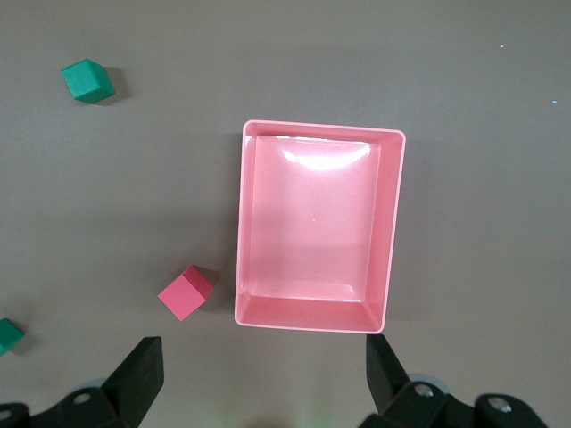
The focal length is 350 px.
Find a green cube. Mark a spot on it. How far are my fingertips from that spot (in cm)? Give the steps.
Where the fingertips would meet: at (264, 341), depth ≈ 16.4 cm
Green cube: at (90, 85), depth ≈ 54.3 cm
Forward = object depth - fingertip depth = 54.3 - 16.4 = 37.9 cm
Right of the fingertips ≈ -30.2 cm
Down from the fingertips ≈ -26.7 cm
Straight-line distance = √(forward² + right² + down²) = √(37.9² + (-30.2)² + (-26.7)²) = 55.3 cm
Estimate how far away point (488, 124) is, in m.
0.595
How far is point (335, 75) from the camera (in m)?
0.586
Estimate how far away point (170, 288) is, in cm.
58.2
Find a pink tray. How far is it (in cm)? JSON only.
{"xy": [319, 185], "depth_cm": 61.3}
